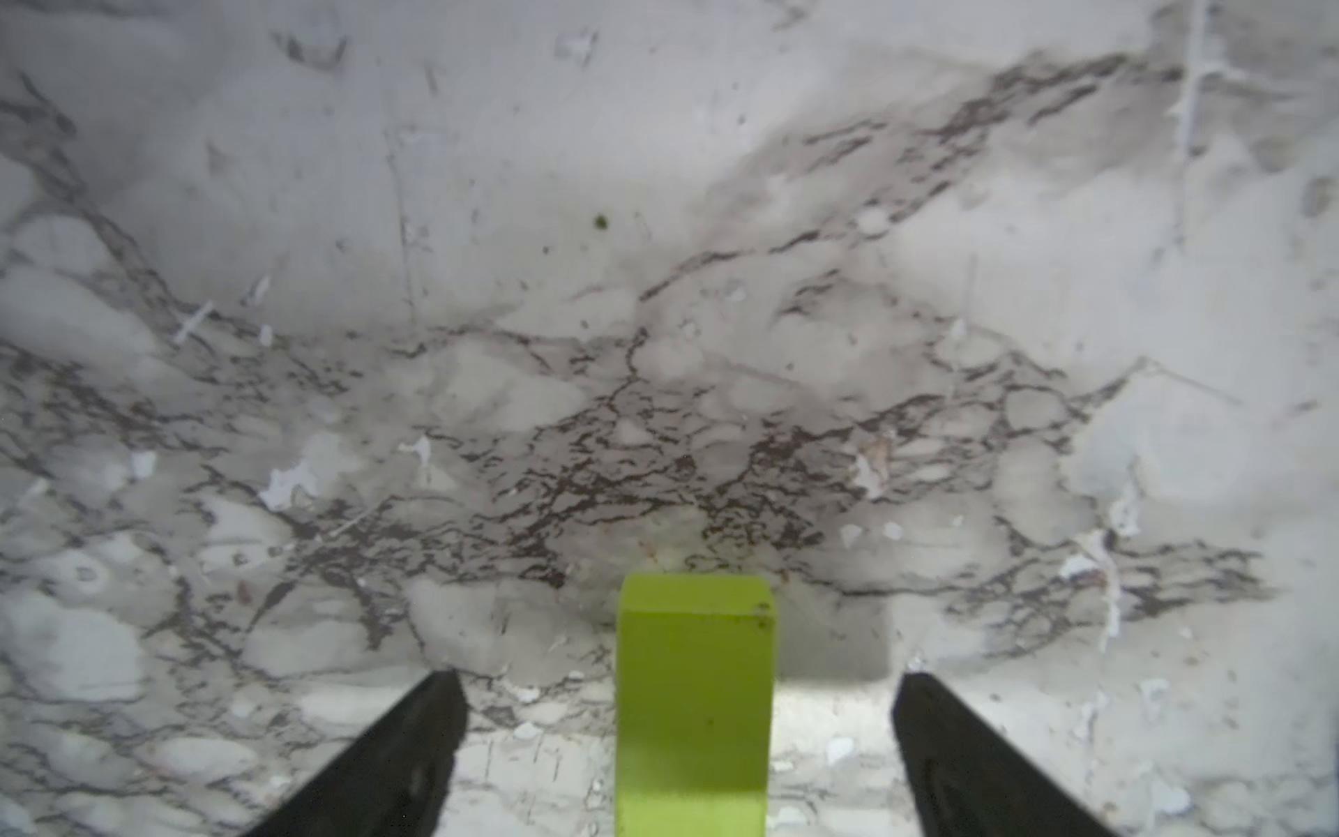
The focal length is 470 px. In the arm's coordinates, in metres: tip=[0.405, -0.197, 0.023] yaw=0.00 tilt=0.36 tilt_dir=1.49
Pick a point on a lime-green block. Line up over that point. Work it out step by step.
Lime-green block: pixel (692, 710)
Spot straight below the gripper: (676, 692)
Offset right in the picture ≈ 0.003 m
Offset up in the picture ≈ 0.001 m
Picture right, in the arm's axes = (cos(yaw), sin(yaw)) = (cos(0.00), sin(0.00)) = (1.000, 0.000)
Picture up, in the arm's axes = (-sin(yaw), cos(yaw)) = (0.000, 1.000)
Move = offset right * picture right + offset up * picture up = 0.003 * (1.000, 0.000) + 0.001 * (0.000, 1.000) = (0.003, 0.001) m
Goal = tip + move = (0.405, -0.197) + (0.003, 0.001) = (0.408, -0.196) m
Length of the move = sqrt(0.003^2 + 0.001^2) = 0.003 m
Lined up before moving (within 0.02 m)? 0.003 < 0.02, so yes
